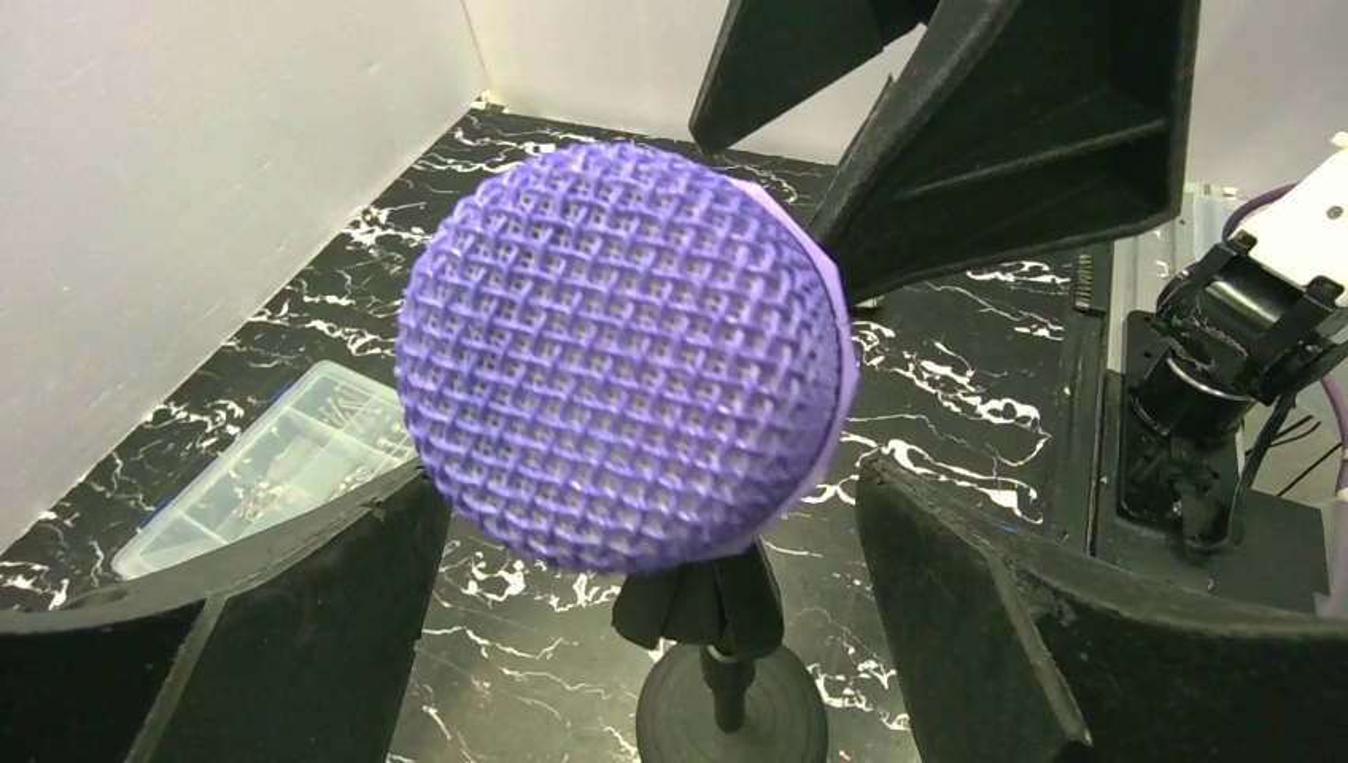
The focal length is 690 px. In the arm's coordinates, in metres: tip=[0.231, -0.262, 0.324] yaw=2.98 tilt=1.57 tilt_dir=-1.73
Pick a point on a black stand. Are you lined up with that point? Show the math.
Black stand: at (704, 604)
Where the gripper would land if lowered straight down: below the image
Error right in the image ≈ 0.010 m
Error up in the image ≈ -0.019 m (as if seen from straight overhead; perspective puts the point's pixel above the landing spot)
Image right, in the arm's axes = (cos(yaw), sin(yaw)) = (cos(2.98), sin(2.98)) = (-0.987, 0.161)
Image up, in the arm's axes = (-sin(yaw), cos(yaw)) = (-0.161, -0.987)
Move = error right × image right + error up × image up = 0.010 × (-0.987, 0.161) + (-0.019) × (-0.161, -0.987) = (-0.007, 0.020) m
Goal = tip + move = (0.231, -0.262) + (-0.007, 0.020) = (0.224, -0.242) m
Distance to move = √((-0.007)² + 0.020²) = 0.021 m
Lined up (within 0.02 m)? 0.021 ≥ 0.02, so no
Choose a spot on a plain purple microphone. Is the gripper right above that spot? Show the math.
Plain purple microphone: at (625, 366)
Where the gripper would land if lowered straight down: below the image
Error right in the image ≈ 0.006 m
Error up in the image ≈ -0.041 m (as if seen from straight overhead; perspective puts the point's pixel above the landing spot)
Image right, in the arm's axes = (cos(yaw), sin(yaw)) = (cos(2.98), sin(2.98)) = (-0.987, 0.161)
Image up, in the arm's axes = (-sin(yaw), cos(yaw)) = (-0.161, -0.987)
Move = error right × image right + error up × image up = 0.006 × (-0.987, 0.161) + (-0.041) × (-0.161, -0.987) = (0.001, 0.041) m
Goal = tip + move = (0.231, -0.262) + (0.001, 0.041) = (0.232, -0.221) m
Distance to move = √(0.001² + 0.041²) = 0.041 m
Lined up (within 0.02 m)? 0.041 ≥ 0.02, so no
